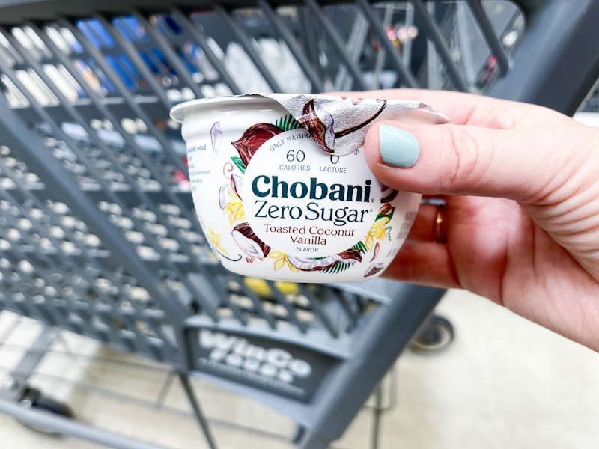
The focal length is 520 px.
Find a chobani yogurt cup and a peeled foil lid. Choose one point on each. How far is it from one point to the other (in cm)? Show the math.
Chobani yogurt cup: at (296, 184), depth ≈ 17.7 cm
Peeled foil lid: at (350, 117), depth ≈ 16.9 cm
Difference across the image ≈ 2.7 cm
Depth difference = 17.7 − 16.9 = 0.8 cm
Total distance = √(difference across the image² + depth difference²) = √(2.7² + 0.8²) = 2.8 cm
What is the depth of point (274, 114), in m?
0.17
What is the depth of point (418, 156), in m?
0.18
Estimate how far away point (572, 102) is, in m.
0.22
